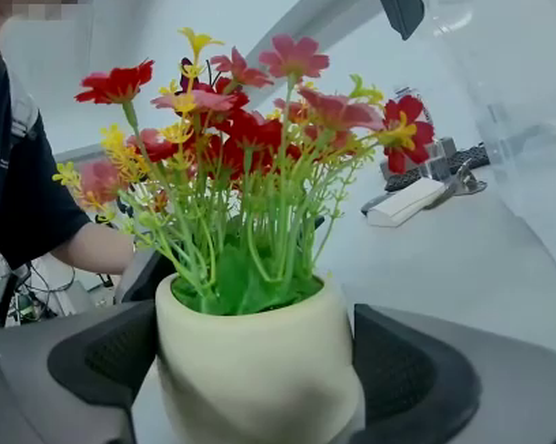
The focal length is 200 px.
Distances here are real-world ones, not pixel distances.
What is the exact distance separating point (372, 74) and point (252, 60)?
51.6 centimetres

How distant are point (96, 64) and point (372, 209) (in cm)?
329.9

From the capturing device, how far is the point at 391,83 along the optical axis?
564 millimetres

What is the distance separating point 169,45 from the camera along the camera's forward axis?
1.00m

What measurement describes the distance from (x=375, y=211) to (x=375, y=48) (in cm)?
62.9

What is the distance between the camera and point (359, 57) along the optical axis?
0.58 meters

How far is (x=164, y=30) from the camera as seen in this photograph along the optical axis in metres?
0.97

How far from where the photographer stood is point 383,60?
1.771 feet

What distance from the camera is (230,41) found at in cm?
72.0

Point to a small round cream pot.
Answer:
[255, 388]

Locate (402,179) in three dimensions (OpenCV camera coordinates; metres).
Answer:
(0.316, -0.103, 0.479)

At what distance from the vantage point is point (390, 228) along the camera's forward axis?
298 millimetres

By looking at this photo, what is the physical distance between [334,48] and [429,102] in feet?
1.28

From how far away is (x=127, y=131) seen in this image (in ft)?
6.42

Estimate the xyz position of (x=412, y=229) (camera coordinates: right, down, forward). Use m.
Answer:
(0.187, 0.012, 0.266)

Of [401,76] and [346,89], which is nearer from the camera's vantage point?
[401,76]
